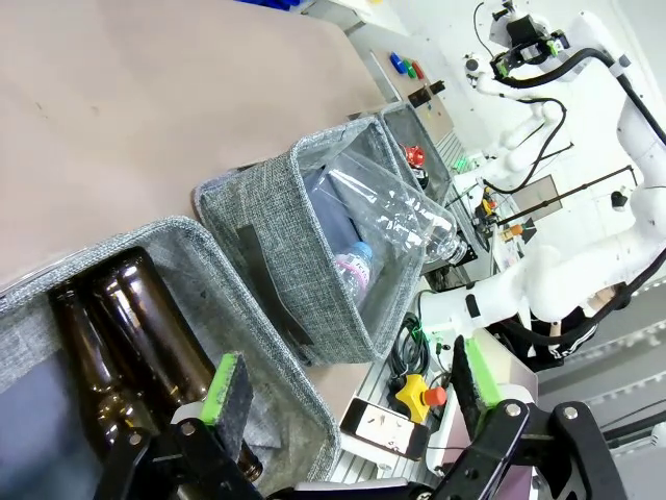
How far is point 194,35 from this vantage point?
16.81 inches

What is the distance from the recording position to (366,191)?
50.7 centimetres

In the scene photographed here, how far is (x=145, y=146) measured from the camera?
321 millimetres

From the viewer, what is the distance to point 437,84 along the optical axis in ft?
7.616

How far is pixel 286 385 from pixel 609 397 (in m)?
3.171

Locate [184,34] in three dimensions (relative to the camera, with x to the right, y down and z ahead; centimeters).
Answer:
(-19.6, -29.1, 41.2)

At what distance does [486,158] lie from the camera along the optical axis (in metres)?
1.972

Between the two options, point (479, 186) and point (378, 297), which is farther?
point (479, 186)

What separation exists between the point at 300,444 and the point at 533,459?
0.251m

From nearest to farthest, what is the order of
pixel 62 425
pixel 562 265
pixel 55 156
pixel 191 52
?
pixel 62 425 → pixel 55 156 → pixel 191 52 → pixel 562 265

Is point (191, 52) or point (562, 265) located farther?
point (562, 265)

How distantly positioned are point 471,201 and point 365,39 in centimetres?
144.2

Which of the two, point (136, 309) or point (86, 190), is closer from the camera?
point (136, 309)

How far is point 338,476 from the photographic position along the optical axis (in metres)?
0.541

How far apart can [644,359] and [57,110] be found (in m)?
3.584

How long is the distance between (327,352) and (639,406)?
121.99 inches

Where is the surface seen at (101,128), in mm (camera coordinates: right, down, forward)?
(-210, -115, 284)

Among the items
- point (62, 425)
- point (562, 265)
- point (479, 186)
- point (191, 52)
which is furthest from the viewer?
point (479, 186)

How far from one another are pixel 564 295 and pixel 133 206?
786 millimetres

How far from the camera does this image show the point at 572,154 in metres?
2.476

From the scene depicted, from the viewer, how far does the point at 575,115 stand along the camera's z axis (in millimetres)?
2353

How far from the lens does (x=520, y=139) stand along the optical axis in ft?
5.385

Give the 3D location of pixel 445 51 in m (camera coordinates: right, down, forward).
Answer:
(0.887, -1.604, 2.586)
